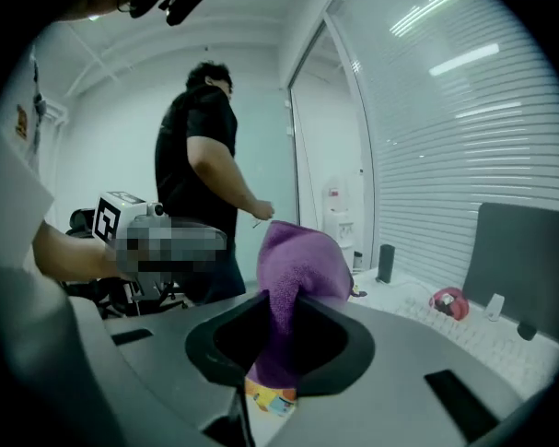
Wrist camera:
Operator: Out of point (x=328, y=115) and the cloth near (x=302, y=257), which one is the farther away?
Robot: point (x=328, y=115)
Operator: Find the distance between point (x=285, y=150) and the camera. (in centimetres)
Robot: 136
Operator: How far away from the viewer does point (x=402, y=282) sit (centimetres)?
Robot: 33
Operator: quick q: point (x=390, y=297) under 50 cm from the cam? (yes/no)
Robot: yes
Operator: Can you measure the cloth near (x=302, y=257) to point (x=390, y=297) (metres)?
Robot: 0.38
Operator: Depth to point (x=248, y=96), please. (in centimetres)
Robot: 118
